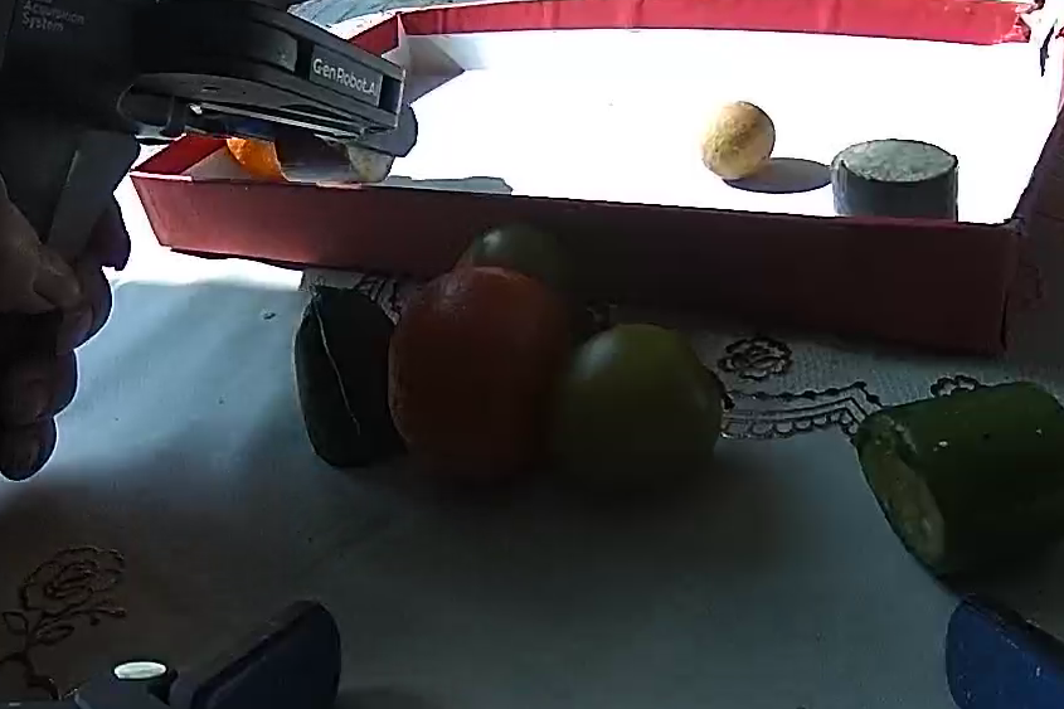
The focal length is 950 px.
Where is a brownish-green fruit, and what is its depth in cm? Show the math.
Pixel: (636, 401)
Edge pixels: (628, 492), (650, 325)
Apparent span = sqrt((650 - 628)^2 + (492 - 325)^2) = 168 px
True span ≈ 3.4 cm
Depth = focal length * true span / apparent span = 950 * 3.4 / 168 = 19.2 cm
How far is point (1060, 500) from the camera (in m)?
0.153
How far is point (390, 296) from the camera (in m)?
0.278
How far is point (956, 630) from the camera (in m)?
0.140
